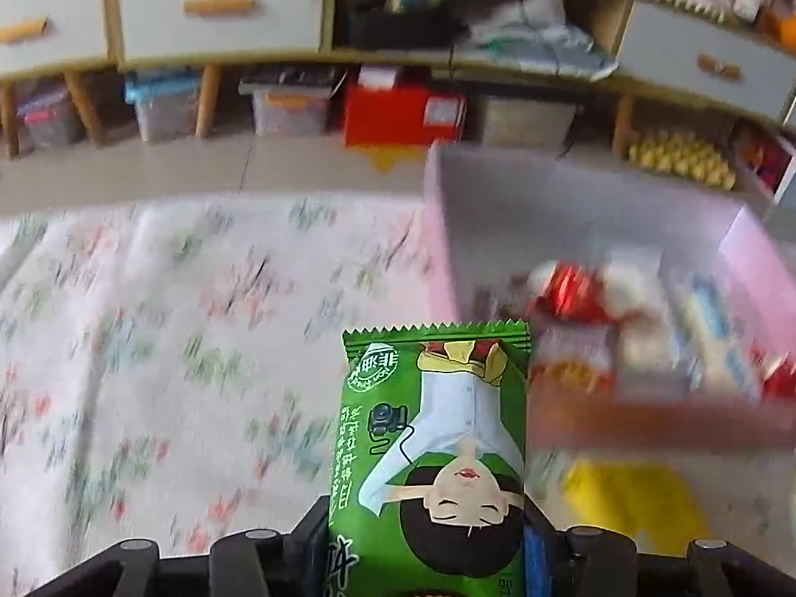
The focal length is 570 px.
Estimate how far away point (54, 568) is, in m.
0.19
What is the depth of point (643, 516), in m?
0.22
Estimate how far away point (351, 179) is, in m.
0.95
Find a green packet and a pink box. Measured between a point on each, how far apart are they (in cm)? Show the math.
Green packet: at (424, 578), depth ≈ 11.3 cm
Pink box: at (505, 212), depth ≈ 37.4 cm
Difference in the image plane ≈ 16.2 cm
Depth difference = 37.4 - 11.3 = 26.1 cm
Total distance = sqrt(difference in the image plane^2 + depth difference^2) = sqrt(16.2^2 + 26.1^2) = 30.7 cm
